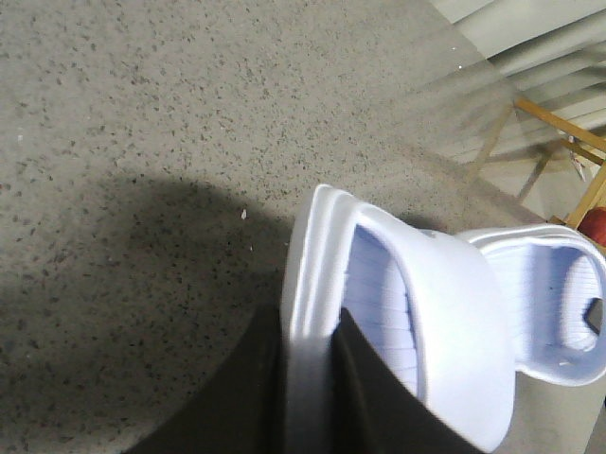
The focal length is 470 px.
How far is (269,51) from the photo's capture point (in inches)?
11.62

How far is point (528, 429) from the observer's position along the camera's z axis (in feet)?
1.746

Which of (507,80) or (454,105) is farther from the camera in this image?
(507,80)

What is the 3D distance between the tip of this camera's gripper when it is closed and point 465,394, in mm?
83

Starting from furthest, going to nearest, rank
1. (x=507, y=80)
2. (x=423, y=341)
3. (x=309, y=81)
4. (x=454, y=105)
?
(x=507, y=80)
(x=454, y=105)
(x=309, y=81)
(x=423, y=341)

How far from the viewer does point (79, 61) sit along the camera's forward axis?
187 millimetres

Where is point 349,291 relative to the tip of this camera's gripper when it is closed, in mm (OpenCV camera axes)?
(18, -2, 57)

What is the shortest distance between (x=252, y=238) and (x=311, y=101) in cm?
12.3

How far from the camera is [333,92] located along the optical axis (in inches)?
13.84

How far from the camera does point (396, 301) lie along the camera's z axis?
7.39 inches

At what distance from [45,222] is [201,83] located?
0.109 meters

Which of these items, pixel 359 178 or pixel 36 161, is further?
pixel 359 178

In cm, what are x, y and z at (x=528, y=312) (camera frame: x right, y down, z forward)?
(16.5, 7.6, 34.4)

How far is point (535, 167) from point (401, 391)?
3.253 ft

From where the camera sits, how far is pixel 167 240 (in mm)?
200

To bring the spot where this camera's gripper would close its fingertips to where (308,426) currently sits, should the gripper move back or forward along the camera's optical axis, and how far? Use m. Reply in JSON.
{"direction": "back", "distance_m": 0.023}

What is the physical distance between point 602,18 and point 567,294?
22.34 inches

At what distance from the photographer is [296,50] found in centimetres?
32.1

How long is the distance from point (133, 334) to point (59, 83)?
0.099 metres

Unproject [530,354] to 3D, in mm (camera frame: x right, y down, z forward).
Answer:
(164, 105, 340)

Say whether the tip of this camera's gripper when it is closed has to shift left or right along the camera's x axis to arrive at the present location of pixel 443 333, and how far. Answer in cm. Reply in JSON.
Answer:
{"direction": "right", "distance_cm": 4.7}

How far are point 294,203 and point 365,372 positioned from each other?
0.199 m

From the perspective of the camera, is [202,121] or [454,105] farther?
[454,105]

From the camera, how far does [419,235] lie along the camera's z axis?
171 mm

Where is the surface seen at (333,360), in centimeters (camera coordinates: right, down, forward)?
(0.6, 3.1, 9.4)

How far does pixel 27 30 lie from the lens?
17.4 centimetres

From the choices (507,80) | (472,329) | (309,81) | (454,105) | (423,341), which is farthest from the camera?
(507,80)
